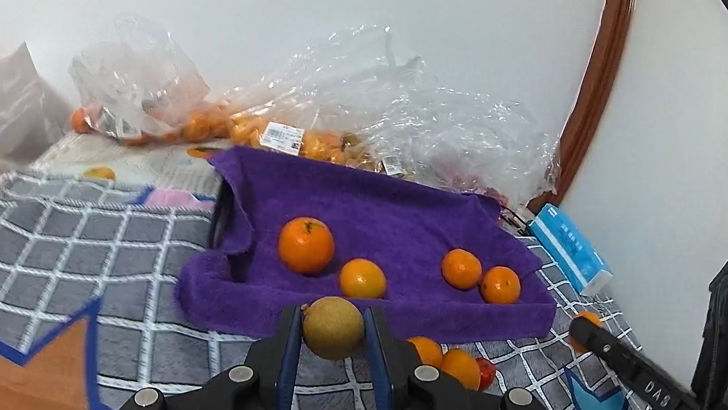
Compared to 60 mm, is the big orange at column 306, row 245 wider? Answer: No
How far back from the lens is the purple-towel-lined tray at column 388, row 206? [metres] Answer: 0.380 m
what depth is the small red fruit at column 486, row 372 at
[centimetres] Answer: 19.0 cm
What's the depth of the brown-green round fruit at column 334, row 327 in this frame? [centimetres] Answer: 10.8 cm
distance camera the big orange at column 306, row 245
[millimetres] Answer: 224 mm
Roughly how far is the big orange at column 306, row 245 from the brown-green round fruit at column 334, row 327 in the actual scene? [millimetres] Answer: 120 mm
